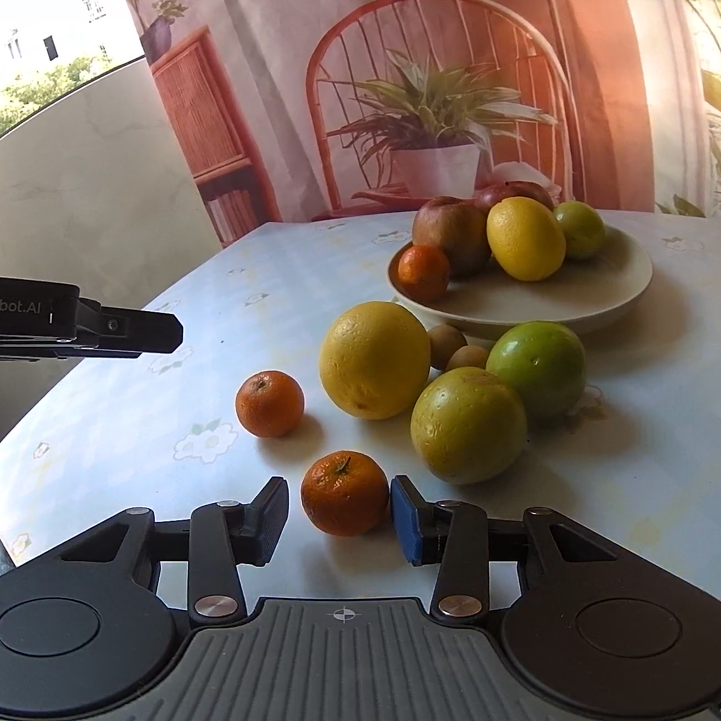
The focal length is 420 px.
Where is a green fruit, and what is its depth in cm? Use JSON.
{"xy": [467, 419], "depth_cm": 14.5}
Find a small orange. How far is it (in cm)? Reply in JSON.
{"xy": [344, 491], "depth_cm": 13.2}
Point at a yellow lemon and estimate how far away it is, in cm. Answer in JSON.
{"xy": [526, 239], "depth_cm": 23.6}
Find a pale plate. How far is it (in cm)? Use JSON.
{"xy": [584, 296], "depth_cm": 23.7}
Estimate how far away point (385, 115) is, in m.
0.521
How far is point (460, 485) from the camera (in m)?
0.168
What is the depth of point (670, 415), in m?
0.152
